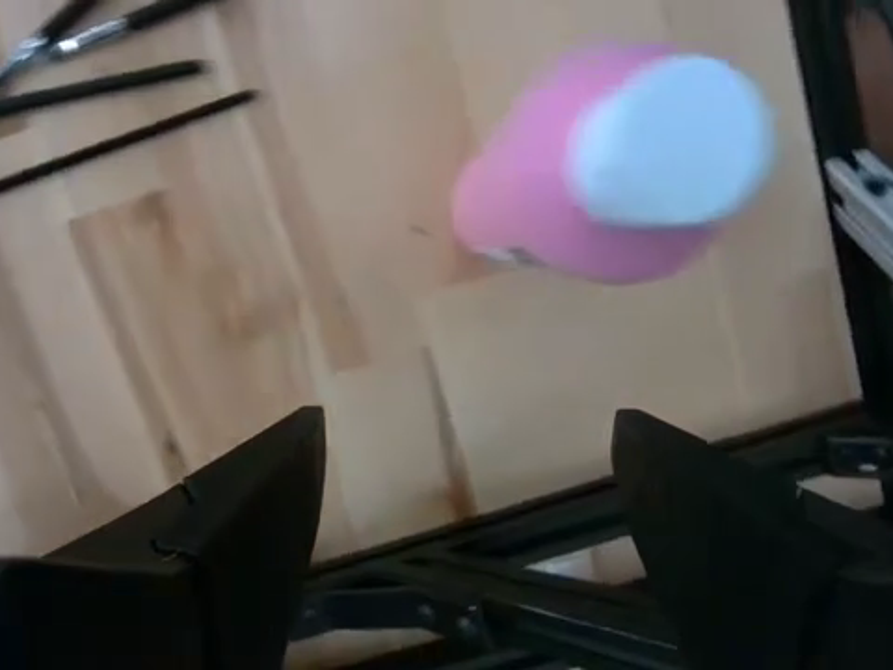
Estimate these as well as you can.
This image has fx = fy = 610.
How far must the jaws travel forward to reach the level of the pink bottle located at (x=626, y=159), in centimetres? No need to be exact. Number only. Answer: 1
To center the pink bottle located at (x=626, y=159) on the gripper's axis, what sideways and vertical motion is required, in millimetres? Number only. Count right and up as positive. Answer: +27, +49
